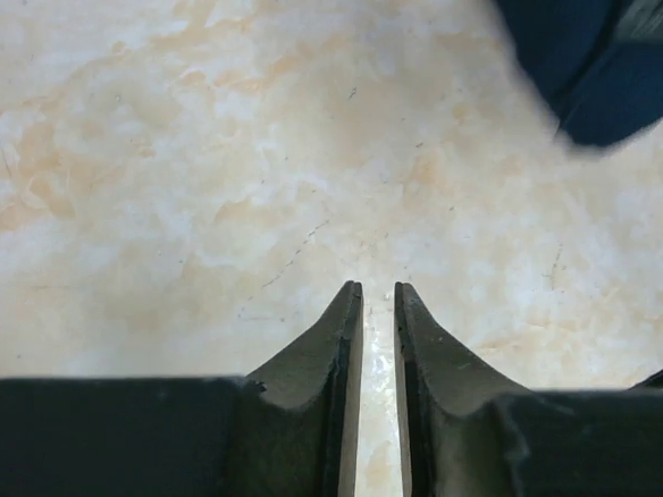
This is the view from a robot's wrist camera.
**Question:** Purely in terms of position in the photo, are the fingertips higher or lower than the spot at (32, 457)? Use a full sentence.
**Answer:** In the photo, the fingertips appear higher than the spot at (32, 457).

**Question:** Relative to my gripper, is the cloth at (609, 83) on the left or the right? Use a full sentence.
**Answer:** To grasp the cloth, the jaws have to slide right.

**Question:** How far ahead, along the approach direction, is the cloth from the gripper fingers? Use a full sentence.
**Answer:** The approach-axis offset between the TCP and the cloth is 3.4 inches.

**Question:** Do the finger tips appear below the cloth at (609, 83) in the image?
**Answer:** Yes.

